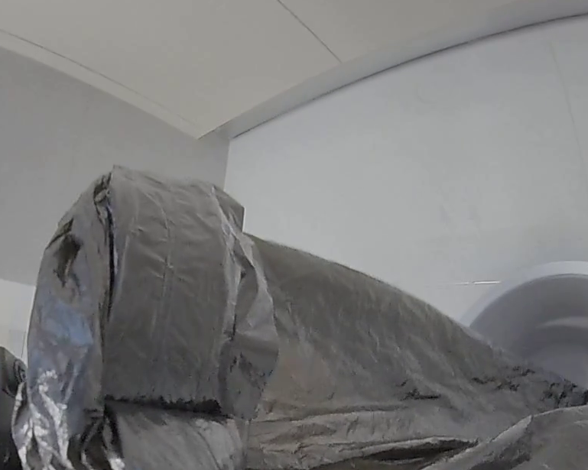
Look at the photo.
[request] Of the two, pixel (x=236, y=13) and pixel (x=1, y=282), which one is farther back?
[reply] pixel (x=236, y=13)
[request] 20 inches — is pixel (x=330, y=125) closer than that to the camera? Reply YES or NO.
[reply] NO.
[request] Give me the range from the camera to pixel (x=187, y=144). Answer in inches. Roughly is fine. Leave out the unit.
[reply] 38
[request] What's the z-distance of pixel (x=37, y=133) from the camera, in inches? Roughly is fine. Leave out the unit.
[reply] 27
[request] From this vantage point, how far off is pixel (x=136, y=53), in inches? Roughly is fine. Leave out the unit.
[reply] 29
[request] Tell me the distance from the viewpoint to pixel (x=207, y=36). Answer in inches. Roughly is fine. Leave out the unit.
[reply] 28
